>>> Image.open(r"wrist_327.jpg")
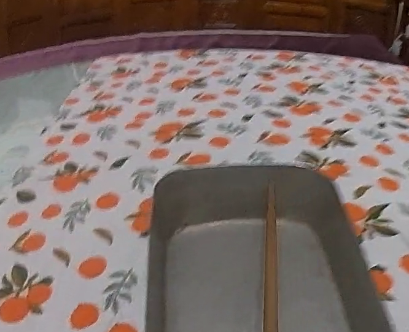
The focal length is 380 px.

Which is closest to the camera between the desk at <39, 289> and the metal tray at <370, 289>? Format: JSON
{"result": "metal tray"}
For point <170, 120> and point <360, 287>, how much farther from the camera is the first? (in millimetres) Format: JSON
{"result_mm": 247}
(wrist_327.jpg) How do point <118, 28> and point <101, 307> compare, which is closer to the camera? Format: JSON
{"result": "point <101, 307>"}
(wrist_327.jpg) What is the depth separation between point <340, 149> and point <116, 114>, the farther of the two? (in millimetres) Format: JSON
{"result_mm": 83}
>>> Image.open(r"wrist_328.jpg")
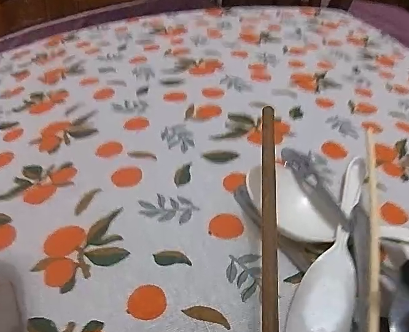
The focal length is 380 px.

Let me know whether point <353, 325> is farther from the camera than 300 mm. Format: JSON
{"result": false}
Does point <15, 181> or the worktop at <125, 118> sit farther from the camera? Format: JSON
{"result": "worktop at <125, 118>"}
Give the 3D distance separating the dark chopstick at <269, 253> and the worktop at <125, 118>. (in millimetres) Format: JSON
{"result_mm": 226}
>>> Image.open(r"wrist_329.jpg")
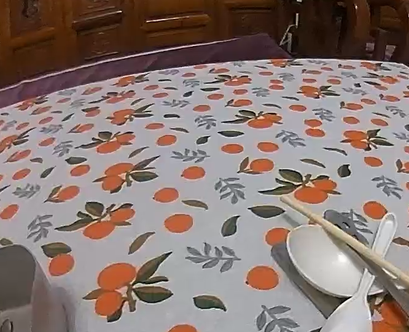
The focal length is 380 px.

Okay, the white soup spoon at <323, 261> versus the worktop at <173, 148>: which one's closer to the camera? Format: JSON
{"result": "white soup spoon"}
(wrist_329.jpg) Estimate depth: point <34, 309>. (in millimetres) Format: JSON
{"result_mm": 164}
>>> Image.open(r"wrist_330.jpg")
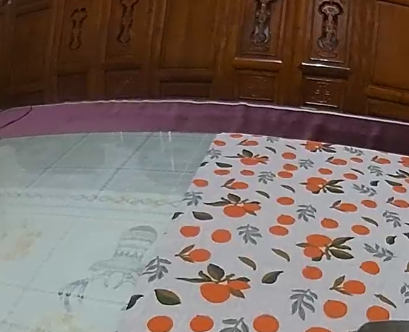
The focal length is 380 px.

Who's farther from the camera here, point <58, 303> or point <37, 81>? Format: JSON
{"result": "point <37, 81>"}
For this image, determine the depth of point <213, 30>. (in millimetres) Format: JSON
{"result_mm": 1274}
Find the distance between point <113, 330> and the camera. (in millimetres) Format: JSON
{"result_mm": 292}
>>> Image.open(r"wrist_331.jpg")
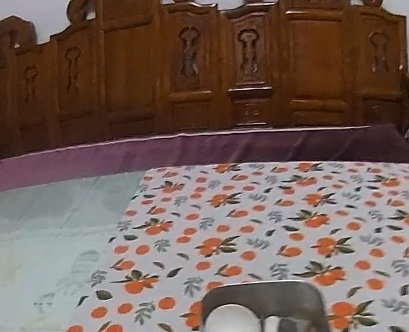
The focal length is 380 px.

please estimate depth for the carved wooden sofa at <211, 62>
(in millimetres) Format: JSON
{"result_mm": 1412}
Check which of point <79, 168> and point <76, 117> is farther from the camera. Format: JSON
{"result": "point <76, 117>"}
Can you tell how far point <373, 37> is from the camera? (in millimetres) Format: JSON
{"result_mm": 1296}
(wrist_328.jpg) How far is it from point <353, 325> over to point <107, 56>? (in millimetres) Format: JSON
{"result_mm": 407}
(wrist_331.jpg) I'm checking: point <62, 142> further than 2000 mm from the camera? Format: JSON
{"result": false}
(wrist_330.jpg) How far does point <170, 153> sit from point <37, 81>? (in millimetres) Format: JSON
{"result_mm": 1143}
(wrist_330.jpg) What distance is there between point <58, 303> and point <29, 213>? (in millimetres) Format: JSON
{"result_mm": 198}
